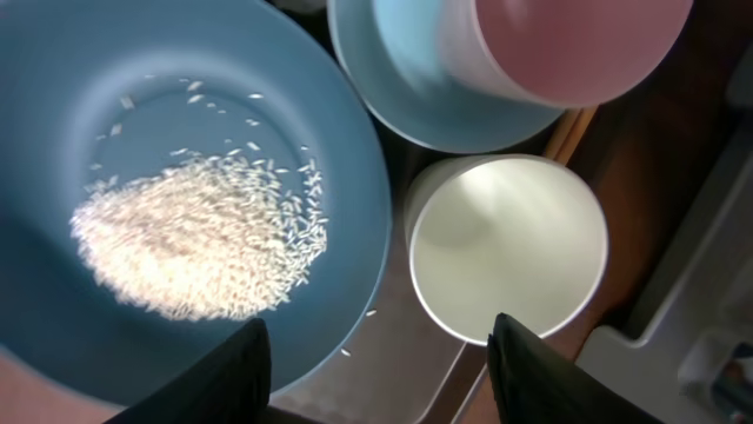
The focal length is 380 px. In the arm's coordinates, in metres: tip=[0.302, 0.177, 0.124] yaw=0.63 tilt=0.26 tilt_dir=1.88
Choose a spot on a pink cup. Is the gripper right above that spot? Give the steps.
Pink cup: pixel (584, 66)
Spot straight below the gripper: (356, 242)
Gap right in the image ≈ 0.083 m
Gap up in the image ≈ 0.080 m
Image right, in the arm's axes = (cos(yaw), sin(yaw)) = (cos(0.63), sin(0.63)) = (0.808, 0.589)
Image up, in the arm's axes = (-sin(yaw), cos(yaw)) = (-0.589, 0.808)
Move = gap right * image right + gap up * image up = 0.083 * (0.808, 0.589) + 0.080 * (-0.589, 0.808) = (0.020, 0.114) m
Target = tip + move = (0.302, 0.177) + (0.020, 0.114) = (0.322, 0.291) m
Distance to move = sqrt(0.020^2 + 0.114^2) = 0.116 m
Lined up (within 0.02 m)? 0.116 >= 0.02, so no
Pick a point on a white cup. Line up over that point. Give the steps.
White cup: pixel (506, 224)
Spot straight below the gripper: (356, 242)
Gap right in the image ≈ 0.085 m
Gap up in the image ≈ 0.006 m
Image right, in the arm's axes = (cos(yaw), sin(yaw)) = (cos(0.63), sin(0.63)) = (0.808, 0.589)
Image up, in the arm's axes = (-sin(yaw), cos(yaw)) = (-0.589, 0.808)
Move = gap right * image right + gap up * image up = 0.085 * (0.808, 0.589) + 0.006 * (-0.589, 0.808) = (0.065, 0.055) m
Target = tip + move = (0.302, 0.177) + (0.065, 0.055) = (0.367, 0.232) m
Distance to move = sqrt(0.065^2 + 0.055^2) = 0.085 m
Already lined up (within 0.02 m)? 0.085 >= 0.02, so no
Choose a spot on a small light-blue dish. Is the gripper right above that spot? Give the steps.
Small light-blue dish: pixel (453, 119)
Spot straight below the gripper: (356, 242)
Gap right in the image ≈ 0.052 m
Gap up in the image ≈ 0.063 m
Image right, in the arm's axes = (cos(yaw), sin(yaw)) = (cos(0.63), sin(0.63)) = (0.808, 0.589)
Image up, in the arm's axes = (-sin(yaw), cos(yaw)) = (-0.589, 0.808)
Move = gap right * image right + gap up * image up = 0.052 * (0.808, 0.589) + 0.063 * (-0.589, 0.808) = (0.005, 0.082) m
Target = tip + move = (0.302, 0.177) + (0.005, 0.082) = (0.307, 0.259) m
Distance to move = sqrt(0.005^2 + 0.082^2) = 0.082 m
Lined up (within 0.02 m)? 0.082 >= 0.02, so no
